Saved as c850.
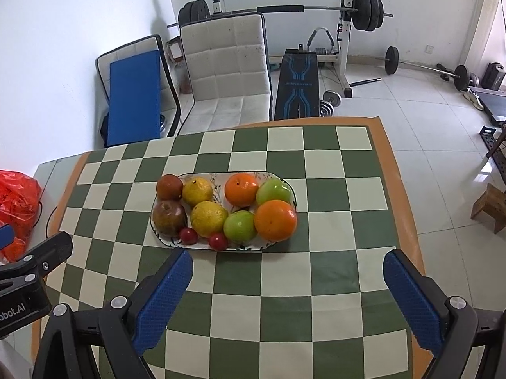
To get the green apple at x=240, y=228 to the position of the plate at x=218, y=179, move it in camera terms 6.2 cm to the left, 7.7 cm up and 9.7 cm forward.
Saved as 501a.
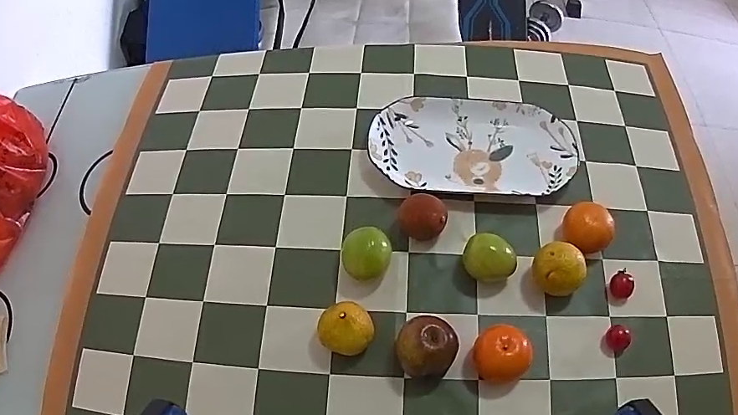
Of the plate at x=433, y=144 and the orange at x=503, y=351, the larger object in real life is the plate.
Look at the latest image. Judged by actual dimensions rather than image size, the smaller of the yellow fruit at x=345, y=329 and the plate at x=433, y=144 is the yellow fruit.
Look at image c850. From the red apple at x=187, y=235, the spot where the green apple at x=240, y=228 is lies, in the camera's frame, 9.4 cm to the right, 1.8 cm up and 1.2 cm back.
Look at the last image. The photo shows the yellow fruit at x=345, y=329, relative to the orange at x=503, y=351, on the left.
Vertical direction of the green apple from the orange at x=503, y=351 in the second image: up
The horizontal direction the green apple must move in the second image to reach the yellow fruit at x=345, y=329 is left.
